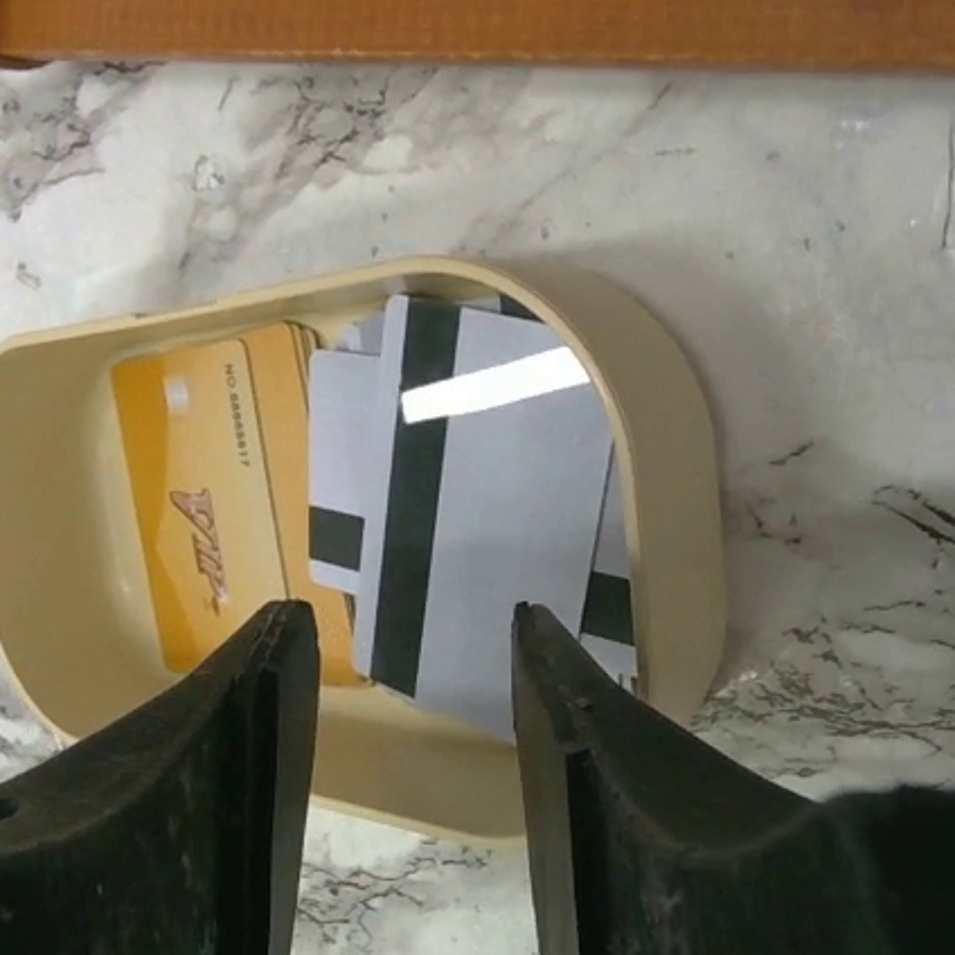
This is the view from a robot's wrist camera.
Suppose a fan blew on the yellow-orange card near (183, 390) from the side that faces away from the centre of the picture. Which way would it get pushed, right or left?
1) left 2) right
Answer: 2
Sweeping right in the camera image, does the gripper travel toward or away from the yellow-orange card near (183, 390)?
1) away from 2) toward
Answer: 1
